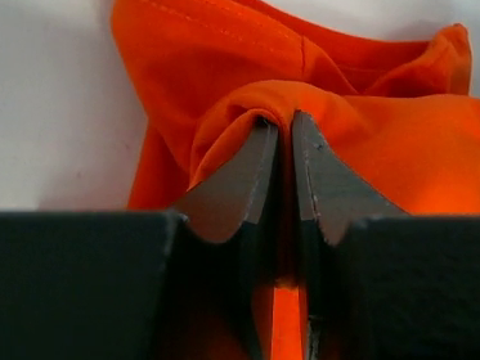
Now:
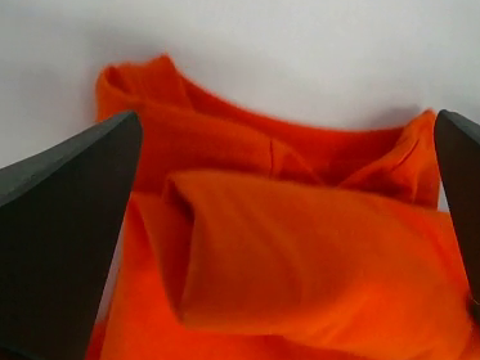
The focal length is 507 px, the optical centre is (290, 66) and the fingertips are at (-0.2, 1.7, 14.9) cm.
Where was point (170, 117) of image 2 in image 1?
out of view
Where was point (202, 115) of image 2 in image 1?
[231, 1]
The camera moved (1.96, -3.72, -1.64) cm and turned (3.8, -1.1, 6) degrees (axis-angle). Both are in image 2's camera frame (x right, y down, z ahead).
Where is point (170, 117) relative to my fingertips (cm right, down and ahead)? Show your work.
Match in image 1: out of view, so can't triangulate
Estimated depth ≈ 22.1 cm
Right of the camera = (x − centre x) × depth / focal length = (170 − 290) × 22.1 / 507 = -5.2 cm
Down from the camera = (y − centre y) × depth / focal length = (117 − 66) × 22.1 / 507 = 2.2 cm
Offset = (right, down, depth) − fingertips = (-5.2, 2.2, 22.1) − (-0.2, 1.7, 14.9) = (-5.0, 0.5, 7.2) cm
Is that point where the fingertips would close? no
